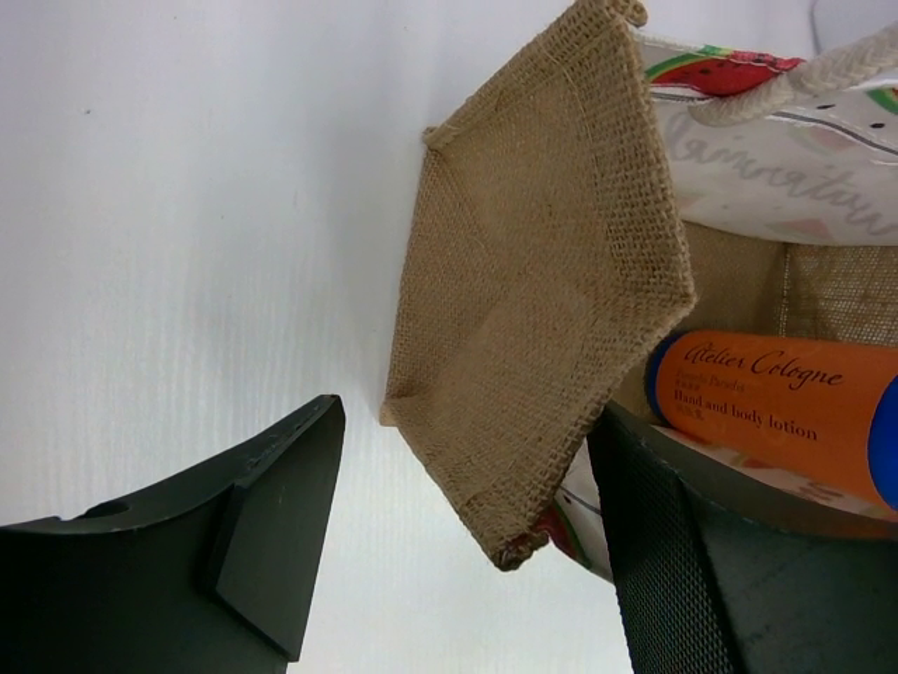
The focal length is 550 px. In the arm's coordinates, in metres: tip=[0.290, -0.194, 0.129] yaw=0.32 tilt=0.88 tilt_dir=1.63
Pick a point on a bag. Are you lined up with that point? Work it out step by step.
Bag: pixel (547, 281)
Going straight down, the gripper lands at: (396, 374)
Gap right in the picture ≈ 0.025 m
Gap up in the picture ≈ 0.035 m
Picture right, in the arm's axes = (cos(yaw), sin(yaw)) = (cos(0.32), sin(0.32)) = (0.949, 0.315)
Picture up, in the arm's axes = (-sin(yaw), cos(yaw)) = (-0.315, 0.949)
Move = gap right × picture right + gap up × picture up = 0.025 × (0.949, 0.315) + 0.035 × (-0.315, 0.949) = (0.013, 0.041) m
Goal = tip + move = (0.290, -0.194) + (0.013, 0.041) = (0.303, -0.153) m
Length of the move = √(0.013² + 0.041²) = 0.043 m
Lined up (within 0.02 m)? 0.043 ≥ 0.02, so no
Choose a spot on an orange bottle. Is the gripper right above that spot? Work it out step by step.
Orange bottle: pixel (772, 400)
Going straight down, the gripper lands at: (396, 374)
Gap right in the picture ≈ 0.137 m
Gap up in the picture ≈ -0.009 m
Picture right, in the arm's axes = (cos(yaw), sin(yaw)) = (cos(0.32), sin(0.32)) = (0.949, 0.315)
Picture up, in the arm's axes = (-sin(yaw), cos(yaw)) = (-0.315, 0.949)
Move = gap right × picture right + gap up × picture up = 0.137 × (0.949, 0.315) + (-0.009) × (-0.315, 0.949) = (0.133, 0.035) m
Goal = tip + move = (0.290, -0.194) + (0.133, 0.035) = (0.423, -0.159) m
Length of the move = √(0.133² + 0.035²) = 0.138 m
Lined up (within 0.02 m)? 0.138 ≥ 0.02, so no
